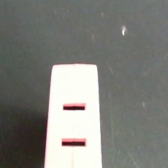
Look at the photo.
which nearer the pink plug at (71,146) or the surface at (43,64): pink plug at (71,146)
extra camera distance the surface at (107,16) compared to the surface at (52,158) (inches): 3.8
which farther the surface at (150,98) or the surface at (67,20): surface at (150,98)
